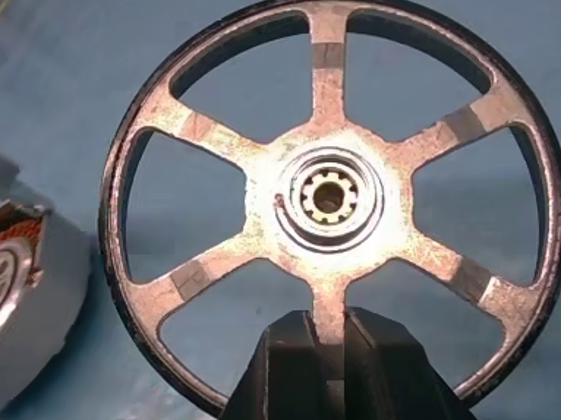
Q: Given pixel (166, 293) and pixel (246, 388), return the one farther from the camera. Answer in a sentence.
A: It would be pixel (166, 293).
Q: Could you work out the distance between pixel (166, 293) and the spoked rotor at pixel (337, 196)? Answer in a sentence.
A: They're about 3.4cm apart.
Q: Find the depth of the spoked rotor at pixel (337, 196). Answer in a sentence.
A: I'd say 10.3cm.
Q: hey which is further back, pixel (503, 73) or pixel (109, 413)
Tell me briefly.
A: Pixel (109, 413), I'd say.
